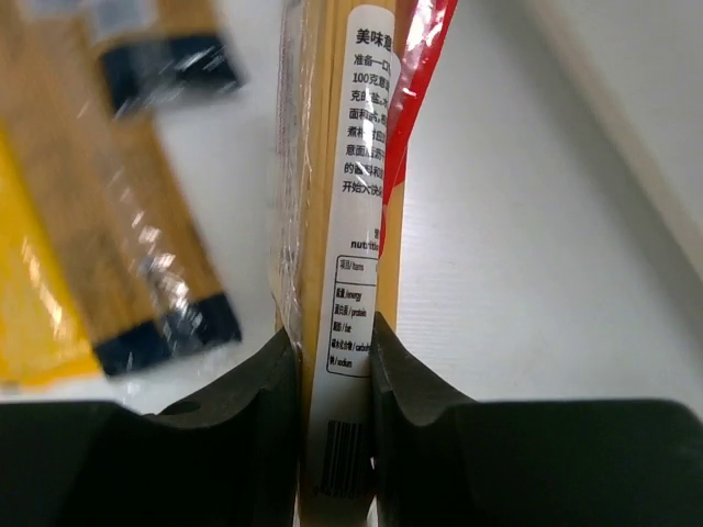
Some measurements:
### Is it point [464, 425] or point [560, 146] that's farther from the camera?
point [560, 146]

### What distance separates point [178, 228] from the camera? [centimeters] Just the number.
25.4

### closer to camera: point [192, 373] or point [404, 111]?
point [404, 111]

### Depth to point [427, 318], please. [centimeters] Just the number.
28.2

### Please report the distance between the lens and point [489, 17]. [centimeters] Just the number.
30.7

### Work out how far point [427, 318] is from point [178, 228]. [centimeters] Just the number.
16.3

